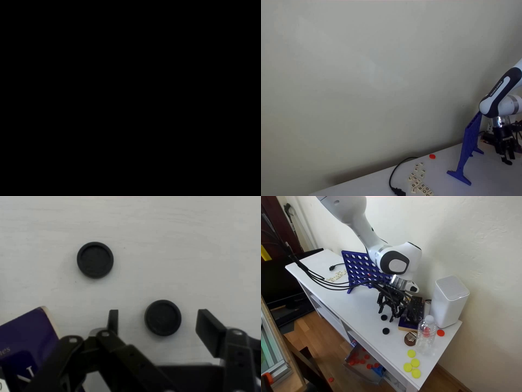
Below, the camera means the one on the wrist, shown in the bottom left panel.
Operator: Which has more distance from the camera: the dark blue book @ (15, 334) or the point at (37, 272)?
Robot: The point at (37, 272)
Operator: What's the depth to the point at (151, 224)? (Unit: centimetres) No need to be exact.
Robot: 19 cm
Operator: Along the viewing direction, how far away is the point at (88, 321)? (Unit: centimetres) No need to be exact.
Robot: 17 cm
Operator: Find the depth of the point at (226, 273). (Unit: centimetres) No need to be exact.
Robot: 19 cm
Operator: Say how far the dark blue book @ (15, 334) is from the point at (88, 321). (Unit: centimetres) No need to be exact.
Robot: 6 cm
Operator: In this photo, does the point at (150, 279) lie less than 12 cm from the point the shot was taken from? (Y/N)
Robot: N
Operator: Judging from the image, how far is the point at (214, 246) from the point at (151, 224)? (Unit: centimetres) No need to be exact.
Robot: 6 cm
